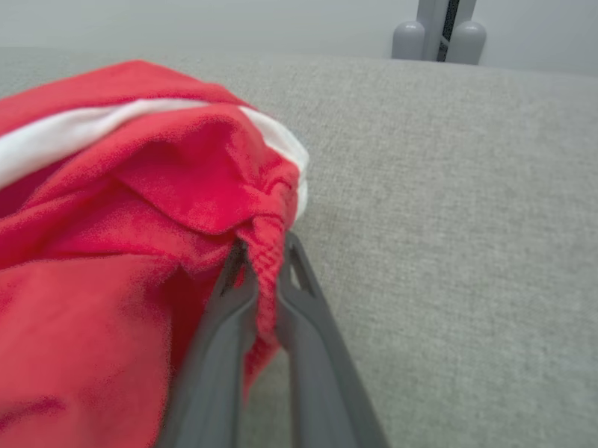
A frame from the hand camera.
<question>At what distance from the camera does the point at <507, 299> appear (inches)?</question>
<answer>5.1 inches.</answer>
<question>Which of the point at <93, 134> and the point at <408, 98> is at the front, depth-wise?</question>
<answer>The point at <93, 134>.</answer>
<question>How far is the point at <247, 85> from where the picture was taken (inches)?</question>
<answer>9.1 inches.</answer>
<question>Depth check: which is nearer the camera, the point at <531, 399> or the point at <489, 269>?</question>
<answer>The point at <531, 399>.</answer>
